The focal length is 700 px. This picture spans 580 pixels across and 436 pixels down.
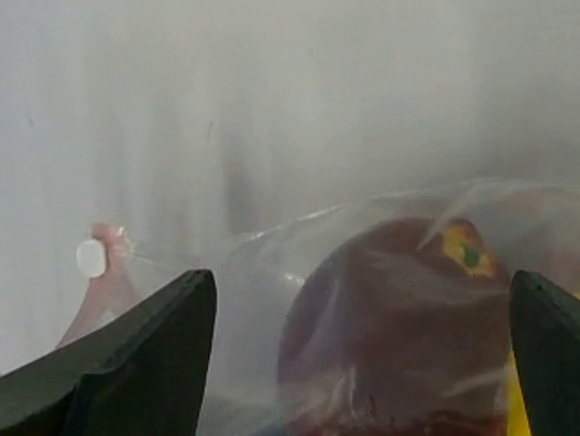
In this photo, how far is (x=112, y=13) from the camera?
1.394 feet

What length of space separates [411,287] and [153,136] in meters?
0.235

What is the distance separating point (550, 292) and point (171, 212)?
0.301 metres

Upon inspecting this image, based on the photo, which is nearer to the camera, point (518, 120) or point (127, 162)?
point (518, 120)

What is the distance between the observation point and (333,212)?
0.304 metres

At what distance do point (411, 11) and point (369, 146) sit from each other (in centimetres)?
5.7

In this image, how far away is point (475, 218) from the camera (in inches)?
9.80

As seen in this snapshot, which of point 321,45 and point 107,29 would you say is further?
point 107,29

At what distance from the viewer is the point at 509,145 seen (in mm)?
235

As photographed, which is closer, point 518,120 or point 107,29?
point 518,120

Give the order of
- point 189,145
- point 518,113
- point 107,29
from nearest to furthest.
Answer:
1. point 518,113
2. point 189,145
3. point 107,29

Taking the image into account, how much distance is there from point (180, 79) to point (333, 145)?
120 millimetres

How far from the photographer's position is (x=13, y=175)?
0.565 meters

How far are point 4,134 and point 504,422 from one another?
1.609ft

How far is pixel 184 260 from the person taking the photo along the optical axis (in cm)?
38.4

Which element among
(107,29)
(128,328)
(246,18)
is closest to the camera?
(128,328)

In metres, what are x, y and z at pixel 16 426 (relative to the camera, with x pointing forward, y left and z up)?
(0.072, 0.027, -0.020)

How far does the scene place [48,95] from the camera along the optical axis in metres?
0.502

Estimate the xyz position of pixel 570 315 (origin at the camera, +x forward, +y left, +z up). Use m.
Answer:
(0.109, -0.045, -0.016)

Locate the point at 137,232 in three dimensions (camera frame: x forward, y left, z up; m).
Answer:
(0.431, 0.090, -0.008)

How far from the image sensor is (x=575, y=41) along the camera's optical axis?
0.696 ft

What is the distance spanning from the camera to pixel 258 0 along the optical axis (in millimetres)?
324

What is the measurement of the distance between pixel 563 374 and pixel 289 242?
0.224 m
